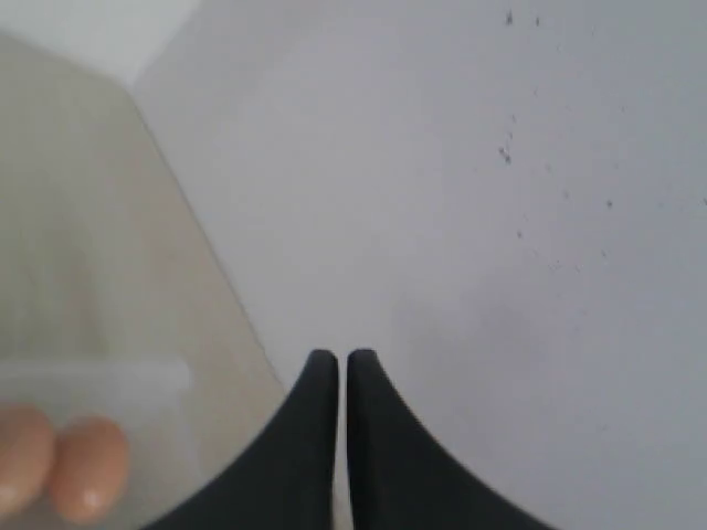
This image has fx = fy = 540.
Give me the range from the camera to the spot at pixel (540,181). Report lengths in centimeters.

It's about 45.3cm away.

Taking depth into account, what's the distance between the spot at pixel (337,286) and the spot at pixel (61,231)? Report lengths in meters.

Looks like 0.255m.

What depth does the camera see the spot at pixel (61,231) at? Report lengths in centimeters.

48.8cm.

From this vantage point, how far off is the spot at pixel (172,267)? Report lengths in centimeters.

57.2cm or so.

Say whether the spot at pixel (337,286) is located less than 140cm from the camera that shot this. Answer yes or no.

Yes

